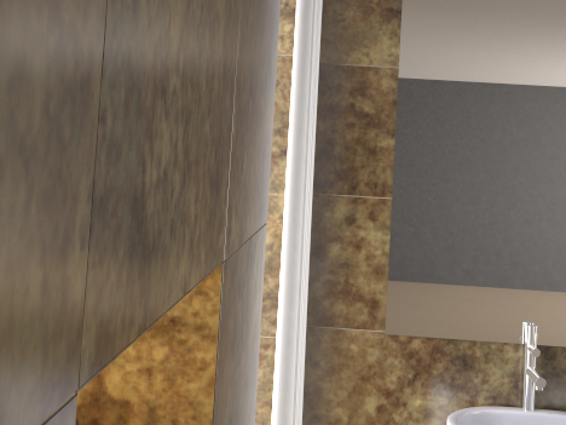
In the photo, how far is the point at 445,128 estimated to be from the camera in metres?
2.84

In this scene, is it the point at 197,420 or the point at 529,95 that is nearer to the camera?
the point at 197,420

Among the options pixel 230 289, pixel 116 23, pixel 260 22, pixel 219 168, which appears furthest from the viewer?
pixel 260 22

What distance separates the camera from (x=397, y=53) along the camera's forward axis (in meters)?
2.84

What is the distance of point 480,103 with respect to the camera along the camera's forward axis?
2830 millimetres

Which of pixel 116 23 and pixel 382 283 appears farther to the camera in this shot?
pixel 382 283

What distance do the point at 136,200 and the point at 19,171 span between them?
0.73 ft

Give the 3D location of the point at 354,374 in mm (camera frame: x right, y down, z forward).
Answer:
(194, 428, 2901)

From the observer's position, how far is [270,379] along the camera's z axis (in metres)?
2.71

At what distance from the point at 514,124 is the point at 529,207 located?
227mm

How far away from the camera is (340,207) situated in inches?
113

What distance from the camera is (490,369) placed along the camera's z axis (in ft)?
9.45

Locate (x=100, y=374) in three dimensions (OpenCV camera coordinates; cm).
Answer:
(-19, 16, 111)

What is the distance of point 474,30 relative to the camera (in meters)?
2.82

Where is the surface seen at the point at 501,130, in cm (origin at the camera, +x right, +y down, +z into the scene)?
(59, -22, 283)

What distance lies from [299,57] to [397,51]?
42.9 inches

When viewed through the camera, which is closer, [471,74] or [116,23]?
[116,23]

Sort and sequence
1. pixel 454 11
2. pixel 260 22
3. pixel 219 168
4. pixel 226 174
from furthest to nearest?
1. pixel 454 11
2. pixel 260 22
3. pixel 226 174
4. pixel 219 168

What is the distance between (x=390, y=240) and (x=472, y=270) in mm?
234

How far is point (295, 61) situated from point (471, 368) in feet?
4.44

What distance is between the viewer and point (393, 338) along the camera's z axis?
2890 millimetres

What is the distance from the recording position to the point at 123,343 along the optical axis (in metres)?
0.61

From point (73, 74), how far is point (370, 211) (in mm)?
2444
